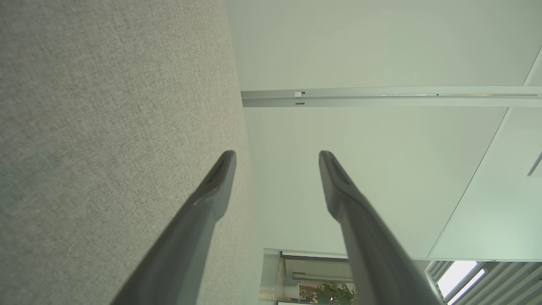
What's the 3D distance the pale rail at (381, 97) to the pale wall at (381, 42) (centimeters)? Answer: 18.6 centimeters
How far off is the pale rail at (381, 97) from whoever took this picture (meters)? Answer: 0.726 meters
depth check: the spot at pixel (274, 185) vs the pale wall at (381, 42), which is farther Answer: The spot at pixel (274, 185)
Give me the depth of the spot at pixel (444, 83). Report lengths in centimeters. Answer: 66.2 centimeters
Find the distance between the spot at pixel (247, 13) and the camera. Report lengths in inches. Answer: 24.8 inches
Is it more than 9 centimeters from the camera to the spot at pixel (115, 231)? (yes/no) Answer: Yes
